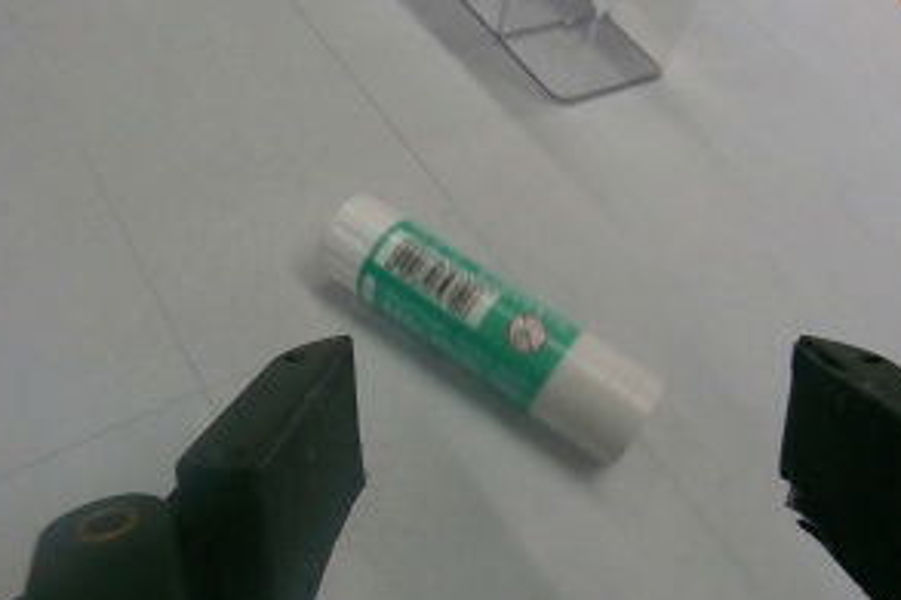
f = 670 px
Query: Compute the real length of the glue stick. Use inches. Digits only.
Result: 3.7
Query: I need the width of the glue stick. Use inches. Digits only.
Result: 0.9
